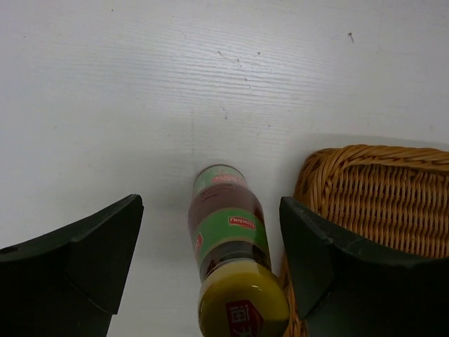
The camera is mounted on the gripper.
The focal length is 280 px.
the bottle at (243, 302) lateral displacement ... Right 14 mm.
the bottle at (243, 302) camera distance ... 94 mm.
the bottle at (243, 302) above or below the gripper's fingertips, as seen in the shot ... Below.
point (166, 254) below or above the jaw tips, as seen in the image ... Below.
